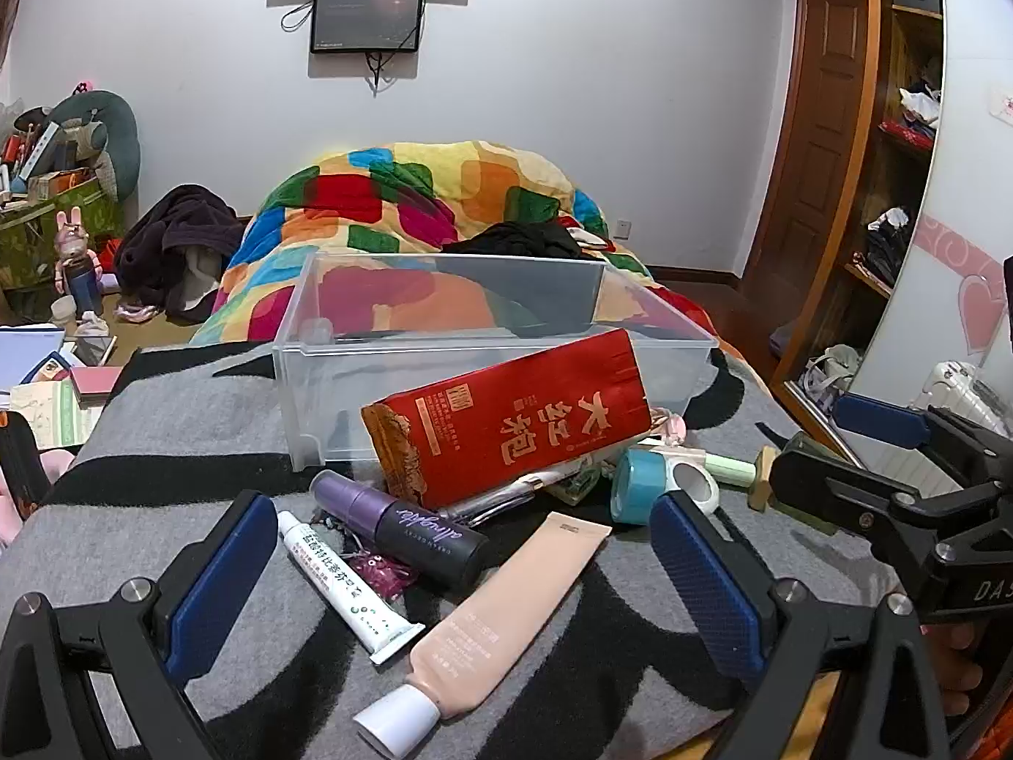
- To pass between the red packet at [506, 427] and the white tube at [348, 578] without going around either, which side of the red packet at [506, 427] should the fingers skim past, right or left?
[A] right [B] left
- B
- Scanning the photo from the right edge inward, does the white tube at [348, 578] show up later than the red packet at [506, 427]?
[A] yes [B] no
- A
